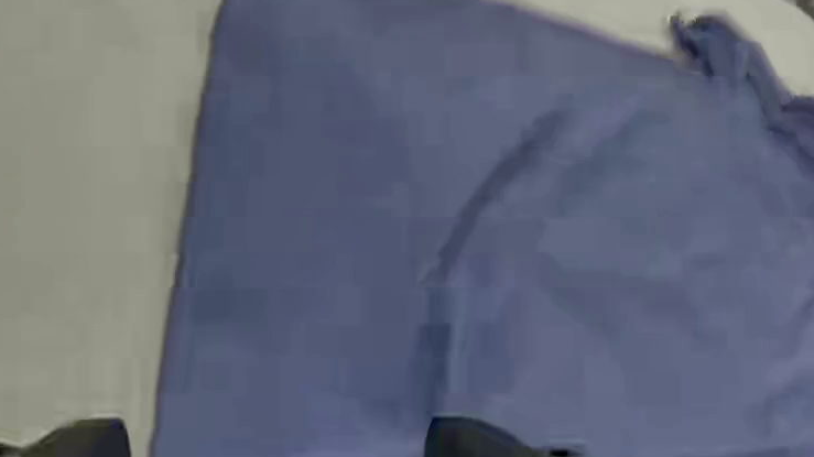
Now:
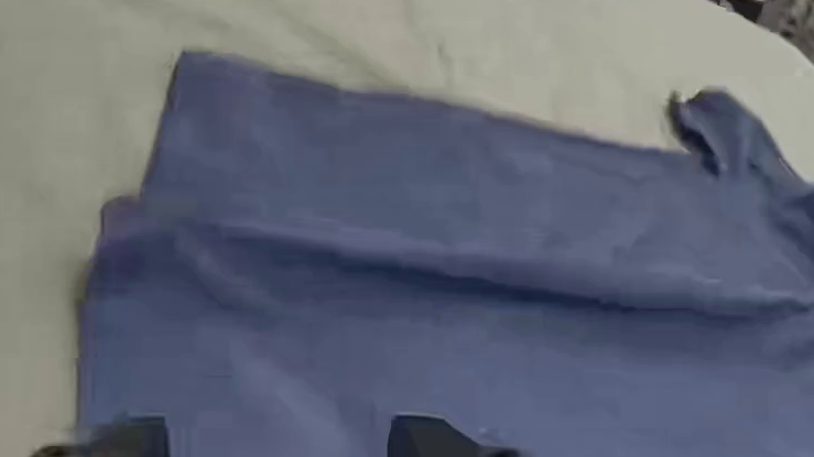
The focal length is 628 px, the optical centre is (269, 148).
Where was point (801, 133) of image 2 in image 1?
[798, 64]
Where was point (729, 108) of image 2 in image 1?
[729, 31]
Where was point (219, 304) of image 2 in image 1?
[282, 123]
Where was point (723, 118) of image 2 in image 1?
[721, 37]
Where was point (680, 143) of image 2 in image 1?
[680, 52]
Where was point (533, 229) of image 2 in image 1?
[550, 100]
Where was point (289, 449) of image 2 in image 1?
[349, 236]
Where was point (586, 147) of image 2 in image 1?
[595, 48]
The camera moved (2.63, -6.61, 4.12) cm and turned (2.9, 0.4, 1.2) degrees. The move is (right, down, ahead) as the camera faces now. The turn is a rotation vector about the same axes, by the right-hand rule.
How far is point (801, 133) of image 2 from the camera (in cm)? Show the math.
Same point in image 1: (798, 64)
Lens distortion: too large to triangulate
Depth by eye ≈ 64.3 cm
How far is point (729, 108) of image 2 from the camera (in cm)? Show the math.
Same point in image 1: (729, 31)
Lens distortion: too large to triangulate
Depth by eye ≈ 55.5 cm
